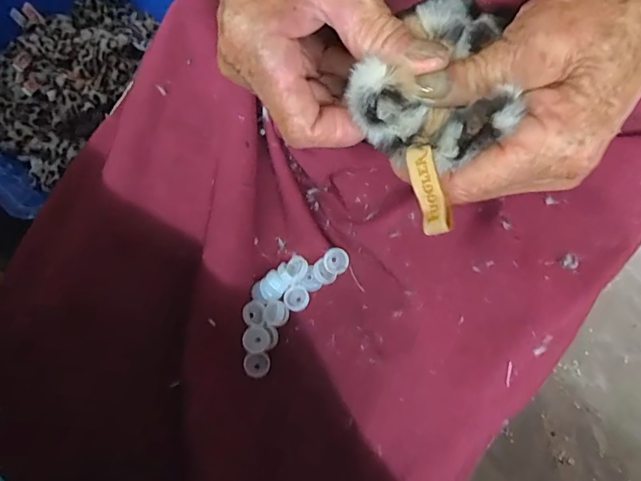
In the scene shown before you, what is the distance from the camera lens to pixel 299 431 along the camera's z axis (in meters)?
0.282

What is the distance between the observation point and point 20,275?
10.62 inches

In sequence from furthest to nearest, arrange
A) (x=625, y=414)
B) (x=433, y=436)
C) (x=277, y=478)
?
(x=625, y=414), (x=277, y=478), (x=433, y=436)

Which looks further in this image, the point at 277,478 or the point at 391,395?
the point at 277,478

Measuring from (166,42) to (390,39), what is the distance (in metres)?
0.178

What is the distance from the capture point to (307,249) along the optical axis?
30.2 centimetres

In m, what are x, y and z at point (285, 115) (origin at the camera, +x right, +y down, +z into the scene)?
(-0.014, -0.052, 0.184)

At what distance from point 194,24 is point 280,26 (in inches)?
6.06

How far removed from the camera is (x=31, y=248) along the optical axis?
10.85 inches

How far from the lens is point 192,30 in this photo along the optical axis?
11.58 inches

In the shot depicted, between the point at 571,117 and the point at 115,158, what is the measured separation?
24.9cm

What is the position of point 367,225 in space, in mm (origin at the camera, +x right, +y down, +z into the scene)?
(29, -9, 269)

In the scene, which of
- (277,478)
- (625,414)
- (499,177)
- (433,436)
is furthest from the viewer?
(625,414)

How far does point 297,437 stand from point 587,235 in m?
0.207

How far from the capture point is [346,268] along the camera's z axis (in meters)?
0.298

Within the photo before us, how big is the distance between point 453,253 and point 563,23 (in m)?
0.125

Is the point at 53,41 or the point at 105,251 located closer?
the point at 105,251

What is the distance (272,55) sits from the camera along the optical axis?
0.171m

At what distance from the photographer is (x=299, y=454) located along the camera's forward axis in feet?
0.902

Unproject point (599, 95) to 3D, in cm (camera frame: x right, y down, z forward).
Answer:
(9.7, -5.0, 15.4)

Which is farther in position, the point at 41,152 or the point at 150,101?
the point at 41,152

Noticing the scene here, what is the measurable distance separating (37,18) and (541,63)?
1126 millimetres

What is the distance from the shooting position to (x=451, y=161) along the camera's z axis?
17.1cm
